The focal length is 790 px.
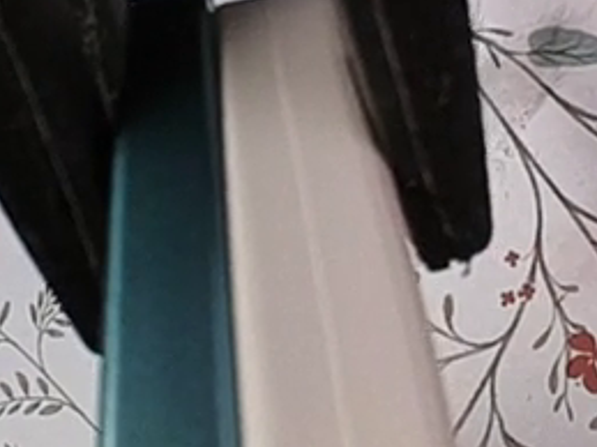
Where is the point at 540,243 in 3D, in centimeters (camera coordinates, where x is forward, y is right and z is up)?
(19.4, 6.1, -0.6)

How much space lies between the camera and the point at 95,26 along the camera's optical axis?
2.77 inches

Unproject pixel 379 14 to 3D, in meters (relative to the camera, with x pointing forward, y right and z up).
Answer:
(0.052, 0.006, 0.014)

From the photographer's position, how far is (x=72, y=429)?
0.217 meters

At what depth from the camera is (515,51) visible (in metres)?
0.216

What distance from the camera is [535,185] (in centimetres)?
20.0

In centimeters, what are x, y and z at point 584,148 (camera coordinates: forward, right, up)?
(19.9, 7.6, 1.9)

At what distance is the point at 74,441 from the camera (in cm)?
21.5

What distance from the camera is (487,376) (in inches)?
7.33

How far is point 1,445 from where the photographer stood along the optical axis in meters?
0.222

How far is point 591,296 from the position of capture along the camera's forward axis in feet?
0.606

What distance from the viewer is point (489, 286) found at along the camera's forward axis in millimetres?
194
